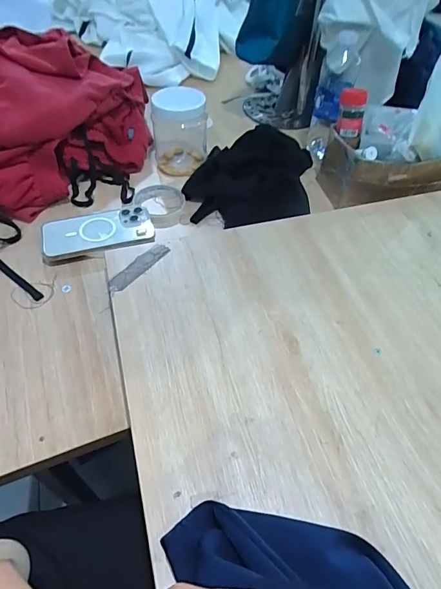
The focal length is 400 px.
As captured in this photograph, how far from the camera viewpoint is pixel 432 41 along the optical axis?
2.572ft

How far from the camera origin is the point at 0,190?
1.987 ft

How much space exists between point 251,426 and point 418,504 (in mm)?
163

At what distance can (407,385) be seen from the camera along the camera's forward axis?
43.1 centimetres

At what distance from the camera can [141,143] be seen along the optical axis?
2.520 feet

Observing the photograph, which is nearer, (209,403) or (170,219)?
(209,403)

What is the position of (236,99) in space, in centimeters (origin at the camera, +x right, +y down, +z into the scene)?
(3.7, -45.7, 94.5)

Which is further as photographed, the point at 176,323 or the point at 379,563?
the point at 176,323

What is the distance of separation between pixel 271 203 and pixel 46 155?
372 mm

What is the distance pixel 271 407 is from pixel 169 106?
0.497 metres

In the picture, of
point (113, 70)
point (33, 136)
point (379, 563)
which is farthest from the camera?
point (113, 70)

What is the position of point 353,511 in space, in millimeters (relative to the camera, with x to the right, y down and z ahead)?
(117, 191, 354)

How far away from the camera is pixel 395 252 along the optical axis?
55.3cm

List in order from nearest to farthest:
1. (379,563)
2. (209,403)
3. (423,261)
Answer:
(379,563) → (209,403) → (423,261)

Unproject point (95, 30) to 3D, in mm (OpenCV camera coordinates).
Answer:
(-335, -708, 1081)

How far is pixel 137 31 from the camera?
3.476 feet

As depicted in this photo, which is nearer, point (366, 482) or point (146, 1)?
point (366, 482)

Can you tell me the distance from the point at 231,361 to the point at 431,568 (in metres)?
0.250

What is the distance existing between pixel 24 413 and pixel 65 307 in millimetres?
145

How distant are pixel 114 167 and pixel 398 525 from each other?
0.664 m

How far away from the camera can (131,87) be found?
71.5 cm

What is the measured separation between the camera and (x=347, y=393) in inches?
16.80

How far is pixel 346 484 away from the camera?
37.0 centimetres
